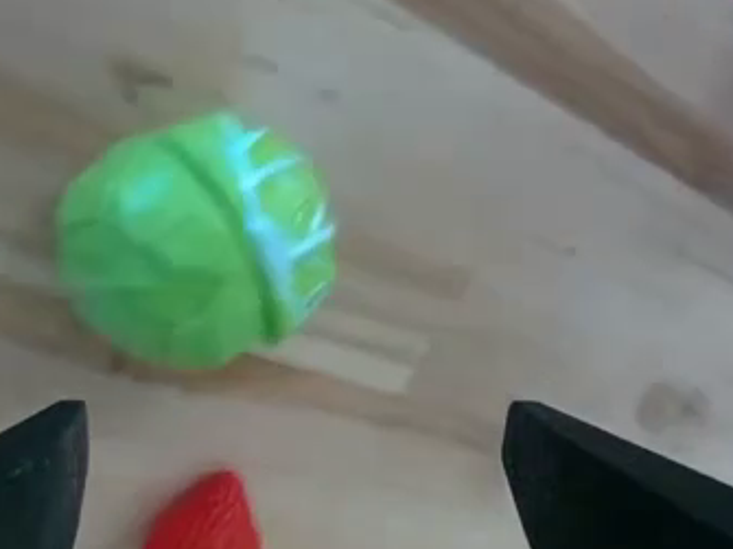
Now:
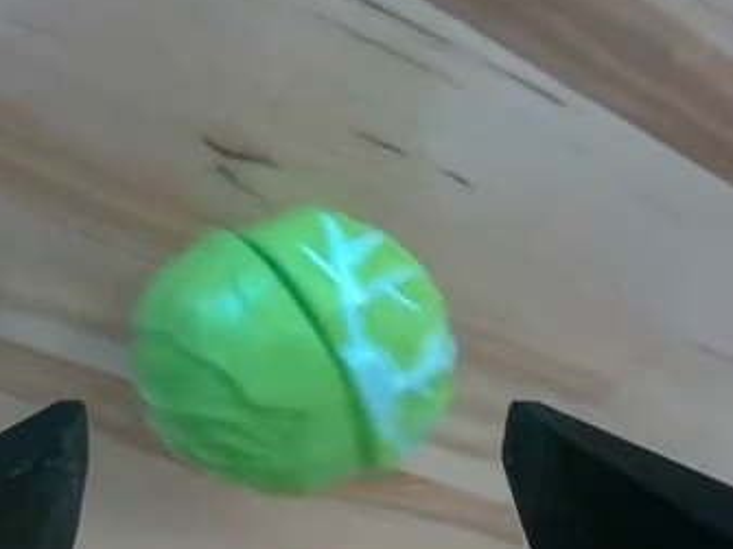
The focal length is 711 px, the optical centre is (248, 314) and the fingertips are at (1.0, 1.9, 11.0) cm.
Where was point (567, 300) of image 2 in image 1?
[423, 201]
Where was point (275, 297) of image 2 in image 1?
[182, 180]
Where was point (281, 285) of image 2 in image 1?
[186, 170]
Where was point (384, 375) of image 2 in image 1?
[278, 243]
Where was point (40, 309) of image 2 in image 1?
out of view
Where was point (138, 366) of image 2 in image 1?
[64, 264]
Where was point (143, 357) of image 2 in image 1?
[69, 250]
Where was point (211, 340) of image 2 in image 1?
[132, 220]
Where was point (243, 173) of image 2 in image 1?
[144, 95]
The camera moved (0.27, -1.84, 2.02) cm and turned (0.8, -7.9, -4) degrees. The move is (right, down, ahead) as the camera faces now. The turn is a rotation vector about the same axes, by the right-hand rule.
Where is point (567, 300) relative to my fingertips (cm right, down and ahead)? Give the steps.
Match in image 1: (423, 201)
Lens distortion: small
Without the rotation = (423, 201) rotated by (-0.8, 7.9, 4) degrees = (538, 223)
Shift in y = 223 - 300 = -77 px
Pixels from centre = 223 - 314 = -91 px
Depth = (focal length × move down - pixels from centre × move ahead) / shift = (711 × (-1.84) - (-91) × 2.02) / (-77) = (-1308.24 - (-183.82)) / (-77) = -1124.42 / (-77) = 14.6 cm
Right of the camera = (x - centre x) × depth / focal length = (567 - 248) × 14.6 / 711 = 6.6 cm
Down from the camera = (y - centre y) × depth / focal length = (300 - 314) × 14.6 / 711 = -0.3 cm
From the fingertips = (right, down, depth) - fingertips = (6.6, -0.3, 14.6) - (1.0, 1.9, 11.0) = (5.6, -2.2, 3.6) cm
Between the fingers? no
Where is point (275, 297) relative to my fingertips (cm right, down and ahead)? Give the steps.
Match in image 1: (182, 180)
Lens distortion: small
Without the rotation = (182, 180) rotated by (-0.8, 7.9, 4) degrees = (289, 190)
Shift in y = 190 - 297 = -107 px
Pixels from centre = 190 - 314 = -124 px
Depth = (focal length × move down - pixels from centre × move ahead) / shift = (711 × (-1.84) - (-124) × 2.02) / (-107) = (-1308.24 - (-250.48)) / (-107) = -1057.76 / (-107) = 9.9 cm
Right of the camera = (x - centre x) × depth / focal length = (275 - 248) × 9.9 / 711 = 0.4 cm
Down from the camera = (y - centre y) × depth / focal length = (297 - 314) × 9.9 / 711 = -0.2 cm
From the fingertips = (right, down, depth) - fingertips = (0.4, -0.2, 9.9) - (1.0, 1.9, 11.0) = (-0.6, -2.1, -1.1) cm
Between the fingers? no
